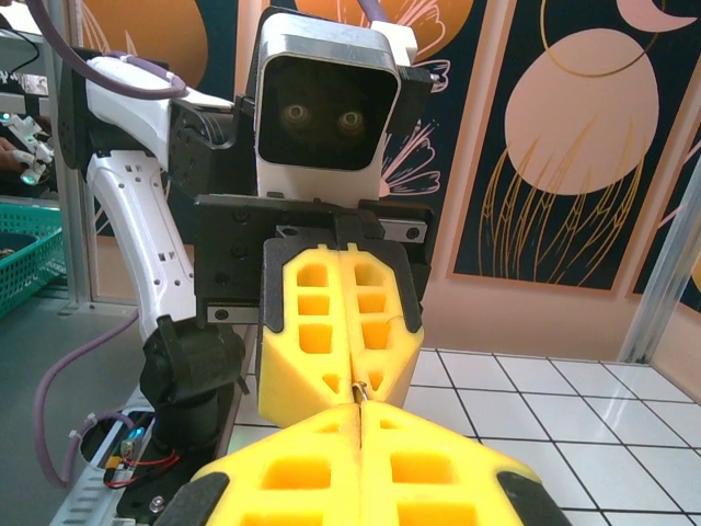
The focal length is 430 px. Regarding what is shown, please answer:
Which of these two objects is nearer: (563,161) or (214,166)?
(214,166)

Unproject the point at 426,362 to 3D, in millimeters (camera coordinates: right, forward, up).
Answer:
(121, 687, -150)

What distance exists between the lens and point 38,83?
0.692 m

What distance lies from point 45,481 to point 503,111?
74.0cm

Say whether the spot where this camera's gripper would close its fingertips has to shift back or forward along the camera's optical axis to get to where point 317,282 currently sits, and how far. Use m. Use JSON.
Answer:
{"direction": "forward", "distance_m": 0.053}

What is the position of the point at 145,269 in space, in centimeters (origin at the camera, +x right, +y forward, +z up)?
(-19.4, 40.7, -0.1)

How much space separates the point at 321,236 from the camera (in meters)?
0.159

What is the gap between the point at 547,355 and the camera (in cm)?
83.0

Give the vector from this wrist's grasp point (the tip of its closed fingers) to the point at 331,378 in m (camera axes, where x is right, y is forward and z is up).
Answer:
(-0.007, 0.025, 0.004)

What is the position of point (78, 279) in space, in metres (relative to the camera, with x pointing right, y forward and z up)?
(-0.441, 0.697, -0.020)

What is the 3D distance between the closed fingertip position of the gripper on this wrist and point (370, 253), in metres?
0.072

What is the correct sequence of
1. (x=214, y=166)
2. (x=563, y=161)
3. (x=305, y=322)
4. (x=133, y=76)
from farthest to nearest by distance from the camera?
1. (x=563, y=161)
2. (x=133, y=76)
3. (x=214, y=166)
4. (x=305, y=322)

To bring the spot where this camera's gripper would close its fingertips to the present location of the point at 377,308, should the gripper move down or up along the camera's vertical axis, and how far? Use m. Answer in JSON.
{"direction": "up", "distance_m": 0.021}

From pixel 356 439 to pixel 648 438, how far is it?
0.677 metres

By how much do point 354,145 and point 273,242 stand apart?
4.6cm

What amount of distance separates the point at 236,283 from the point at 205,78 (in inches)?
21.90

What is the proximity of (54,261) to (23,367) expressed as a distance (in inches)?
9.92

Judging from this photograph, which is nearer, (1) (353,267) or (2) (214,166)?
(1) (353,267)

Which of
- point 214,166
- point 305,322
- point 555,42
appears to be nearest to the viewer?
point 305,322

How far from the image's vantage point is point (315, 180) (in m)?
0.169

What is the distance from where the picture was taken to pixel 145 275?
40.6cm

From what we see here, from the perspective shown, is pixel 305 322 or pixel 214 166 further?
pixel 214 166

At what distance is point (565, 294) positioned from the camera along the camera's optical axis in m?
0.793

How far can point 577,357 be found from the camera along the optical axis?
33.10 inches

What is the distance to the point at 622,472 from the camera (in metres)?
0.512

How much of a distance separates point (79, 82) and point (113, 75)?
5.0cm

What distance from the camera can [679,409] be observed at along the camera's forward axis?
25.71 inches
